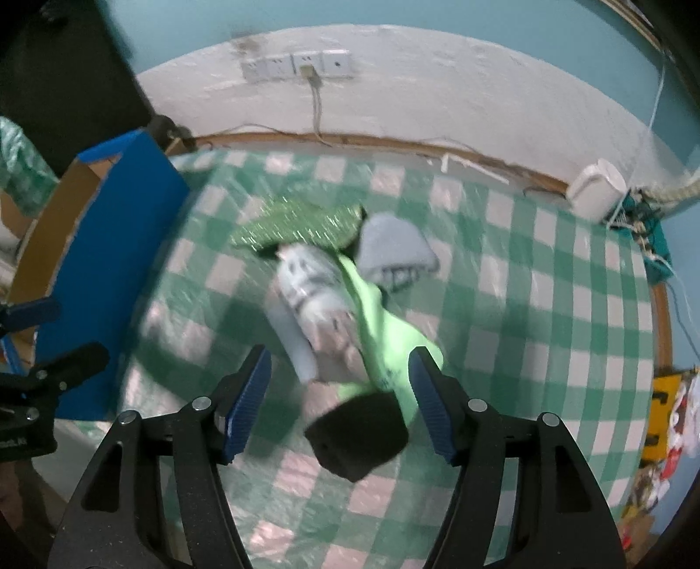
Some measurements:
In three-dimensional space, how far apart are point (286,176) and point (273,431)?
A. 36.8 centimeters
B. 57.2 centimeters
C. 23.7 centimeters
Answer: C
Quick one: point (351,57) or point (304,331), which is farther out from the camera?
A. point (351,57)
B. point (304,331)
Answer: A
Which is the more faraway one, point (362,91) or point (273,431)?
A. point (362,91)
B. point (273,431)
Answer: A
Measure point (351,57) to point (235,466), straight line.
A. 122.0 centimeters
B. 287.4 centimeters
C. 187.2 centimeters
D. 79.5 centimeters
Answer: D
Any idea how far point (263,246) is from point (304,331)?
A. 8.0 centimeters
B. 4.0 centimeters
Answer: A
From the camera's point of view, which is nearer: point (286,176) or point (235,466)?
A. point (286,176)
B. point (235,466)
Answer: B
Estimate depth: point (263,246).
A. 58.1 centimeters
B. 20.5 centimeters
C. 34.5 centimeters
Answer: B
